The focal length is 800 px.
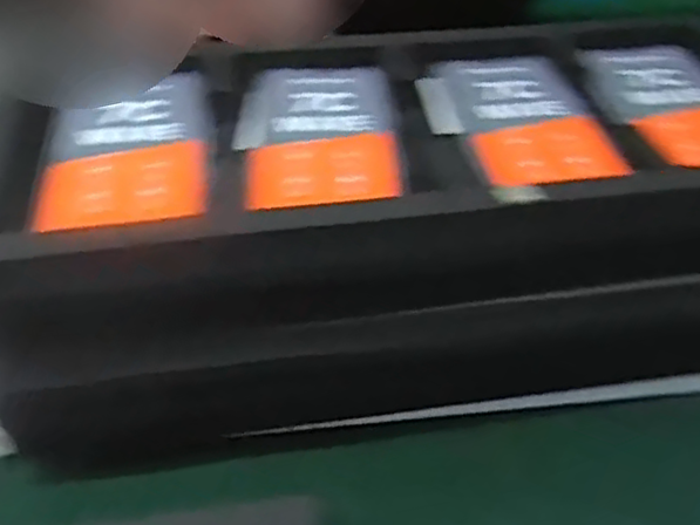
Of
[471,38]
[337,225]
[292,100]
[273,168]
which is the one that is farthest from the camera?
[471,38]

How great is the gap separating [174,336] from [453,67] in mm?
258

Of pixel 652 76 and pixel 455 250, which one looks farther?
pixel 652 76

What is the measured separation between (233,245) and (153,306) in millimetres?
52

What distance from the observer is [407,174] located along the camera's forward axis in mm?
433

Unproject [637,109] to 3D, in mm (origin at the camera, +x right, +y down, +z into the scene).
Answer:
(178, -95, 483)

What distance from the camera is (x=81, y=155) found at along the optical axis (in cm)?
45.0

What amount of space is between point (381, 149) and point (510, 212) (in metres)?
0.095

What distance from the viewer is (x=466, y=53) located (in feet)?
1.755

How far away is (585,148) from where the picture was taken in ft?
1.471

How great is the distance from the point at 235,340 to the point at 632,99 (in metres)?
0.285

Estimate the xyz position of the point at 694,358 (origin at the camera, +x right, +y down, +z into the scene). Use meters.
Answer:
(0.222, 0.062, 0.501)

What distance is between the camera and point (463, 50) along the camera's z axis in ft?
1.762

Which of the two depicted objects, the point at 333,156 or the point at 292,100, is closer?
the point at 333,156

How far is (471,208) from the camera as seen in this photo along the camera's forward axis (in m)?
0.383

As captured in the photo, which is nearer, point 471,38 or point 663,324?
point 663,324

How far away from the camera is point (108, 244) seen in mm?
368

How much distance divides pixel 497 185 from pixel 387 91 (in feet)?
0.456

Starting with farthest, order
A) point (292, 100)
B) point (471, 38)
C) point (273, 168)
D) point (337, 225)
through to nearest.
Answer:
point (471, 38) > point (292, 100) > point (273, 168) > point (337, 225)

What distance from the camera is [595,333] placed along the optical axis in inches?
18.00

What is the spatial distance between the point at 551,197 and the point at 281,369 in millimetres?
173

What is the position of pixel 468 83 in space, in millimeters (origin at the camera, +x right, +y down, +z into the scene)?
(77, -116, 514)

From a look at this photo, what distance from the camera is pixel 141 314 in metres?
0.391
